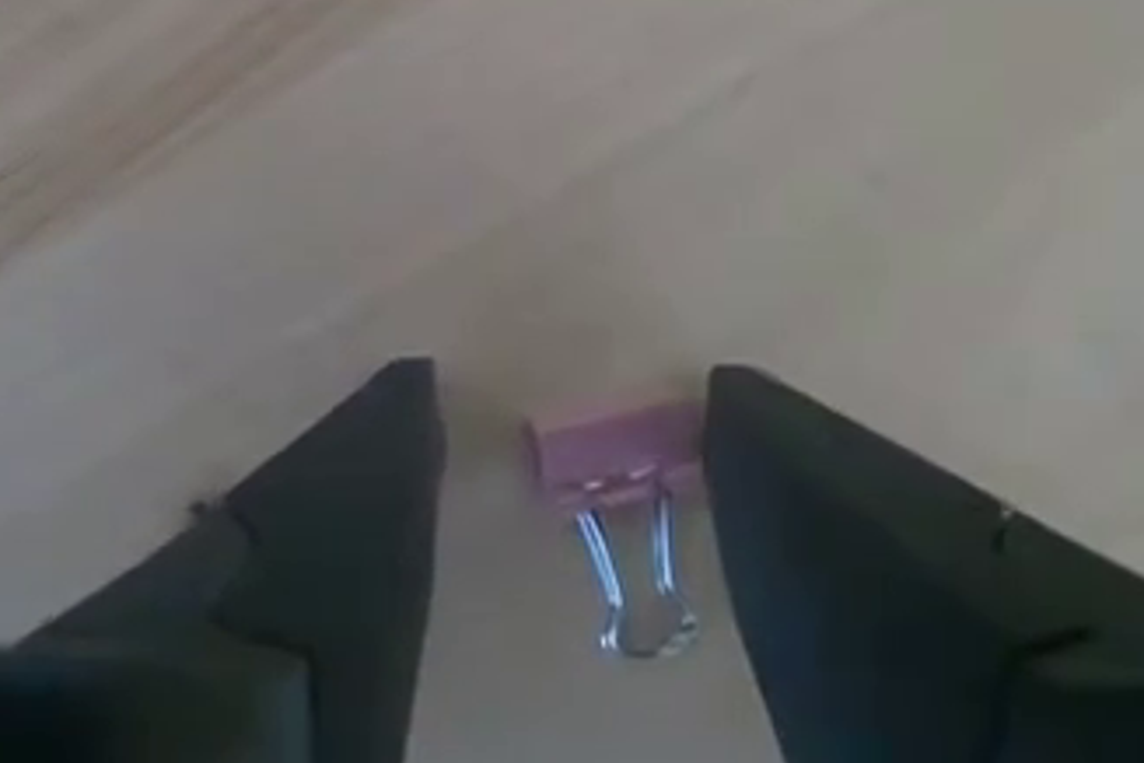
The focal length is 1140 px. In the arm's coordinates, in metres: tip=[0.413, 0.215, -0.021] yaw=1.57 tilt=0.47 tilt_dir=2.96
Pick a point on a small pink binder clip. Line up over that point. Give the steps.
Small pink binder clip: pixel (620, 456)
Going straight down, the gripper lands at: (555, 437)
Gap right in the image ~ 0.005 m
Gap up in the image ~ -0.001 m
Image right, in the arm's axes = (cos(yaw), sin(yaw)) = (cos(1.57), sin(1.57)) = (0.001, 1.000)
Image up, in the arm's axes = (-sin(yaw), cos(yaw)) = (-1.000, 0.001)
Move = gap right * image right + gap up * image up = 0.005 * (0.001, 1.000) + (-0.001) * (-1.000, 0.001) = (0.001, 0.005) m
New position = tip + move = (0.413, 0.215) + (0.001, 0.005) = (0.414, 0.220) m
Length of the move = sqrt(0.001**2 + 0.005**2) = 0.005 m
Already lined up (within 0.02 m)? 0.005 < 0.02, so yes
